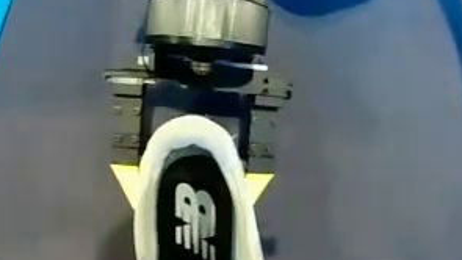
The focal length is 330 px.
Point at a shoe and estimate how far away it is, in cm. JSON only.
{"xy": [199, 249], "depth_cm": 23.9}
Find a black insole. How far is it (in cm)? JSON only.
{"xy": [196, 199], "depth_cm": 24.3}
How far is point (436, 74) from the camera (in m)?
0.355
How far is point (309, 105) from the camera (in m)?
0.317
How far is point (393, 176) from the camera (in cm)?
31.8
